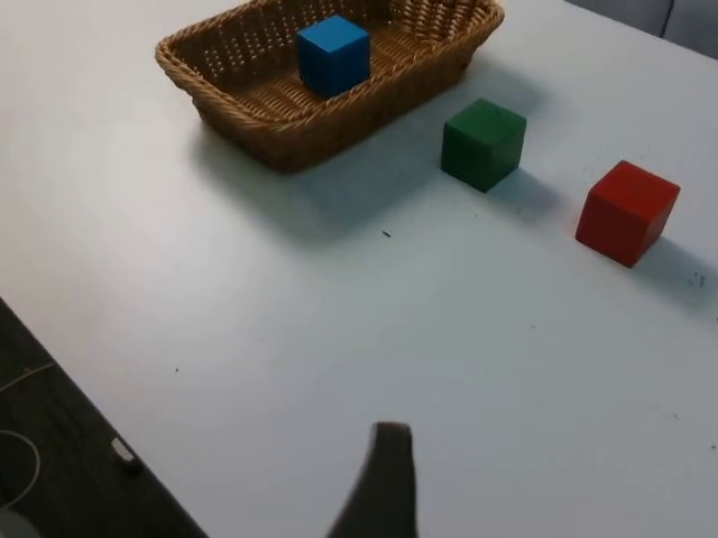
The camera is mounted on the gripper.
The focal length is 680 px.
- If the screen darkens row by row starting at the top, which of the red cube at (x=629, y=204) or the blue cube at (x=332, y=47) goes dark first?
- The blue cube.
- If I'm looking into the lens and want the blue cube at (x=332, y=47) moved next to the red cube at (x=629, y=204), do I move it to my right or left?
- Left.
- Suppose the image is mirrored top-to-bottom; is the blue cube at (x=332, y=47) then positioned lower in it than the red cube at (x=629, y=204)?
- Yes.
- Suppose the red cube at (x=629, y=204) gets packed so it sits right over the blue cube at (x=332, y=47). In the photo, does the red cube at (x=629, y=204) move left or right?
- Left.
